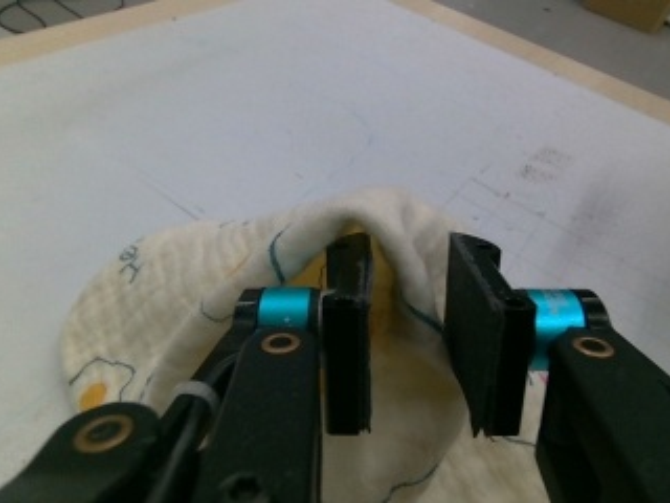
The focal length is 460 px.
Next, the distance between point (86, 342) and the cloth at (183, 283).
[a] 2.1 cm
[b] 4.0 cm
b
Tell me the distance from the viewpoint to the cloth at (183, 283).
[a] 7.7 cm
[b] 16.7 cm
b
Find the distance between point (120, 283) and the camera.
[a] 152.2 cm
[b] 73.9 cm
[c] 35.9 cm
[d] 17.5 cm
d
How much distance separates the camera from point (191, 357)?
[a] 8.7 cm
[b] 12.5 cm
b
